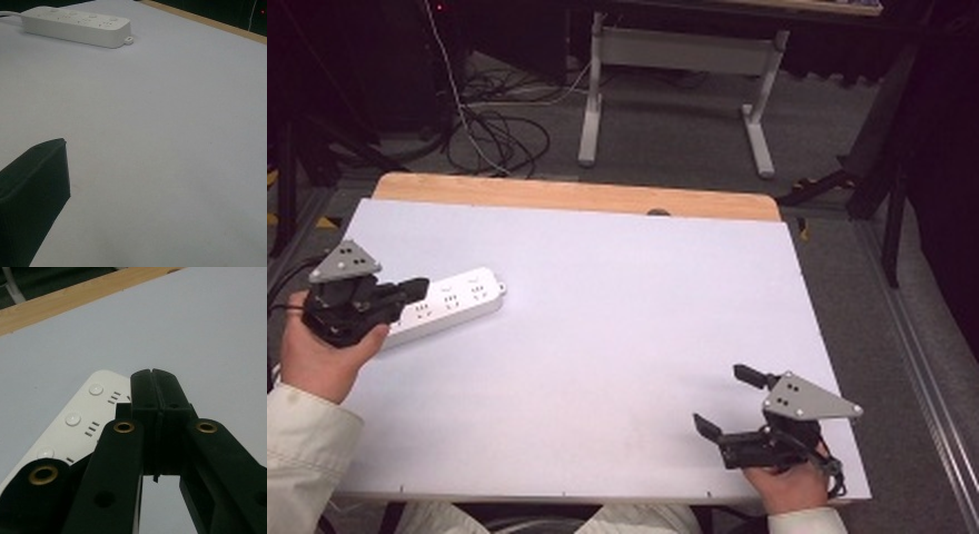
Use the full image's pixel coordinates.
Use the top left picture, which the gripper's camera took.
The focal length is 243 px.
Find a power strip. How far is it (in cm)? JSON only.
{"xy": [77, 22], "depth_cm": 41.1}
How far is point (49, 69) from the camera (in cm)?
34.7
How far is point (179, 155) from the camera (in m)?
0.23
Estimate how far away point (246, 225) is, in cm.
17.9
